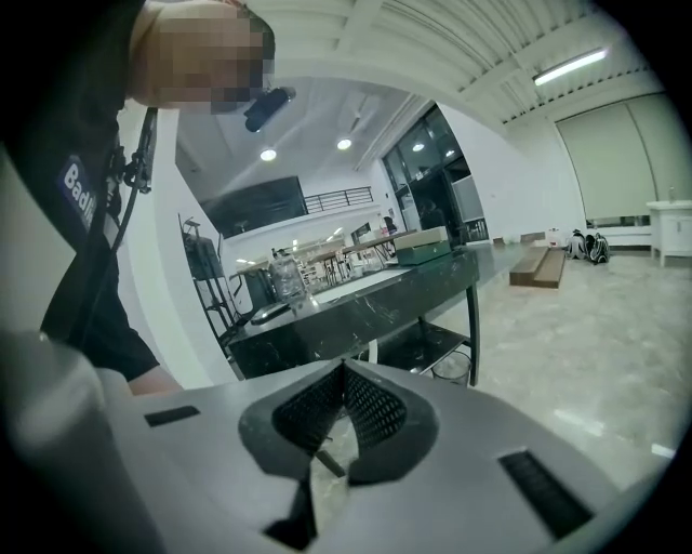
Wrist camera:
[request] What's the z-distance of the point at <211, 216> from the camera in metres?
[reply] 4.76 meters
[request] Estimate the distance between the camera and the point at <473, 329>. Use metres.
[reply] 0.72 meters
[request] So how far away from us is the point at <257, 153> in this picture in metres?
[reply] 4.29 meters
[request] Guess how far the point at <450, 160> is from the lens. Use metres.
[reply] 4.34 meters
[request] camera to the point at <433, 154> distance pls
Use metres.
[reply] 4.82 meters
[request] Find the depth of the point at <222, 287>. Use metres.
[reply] 2.40 meters
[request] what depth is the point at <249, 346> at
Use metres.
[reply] 0.37 meters
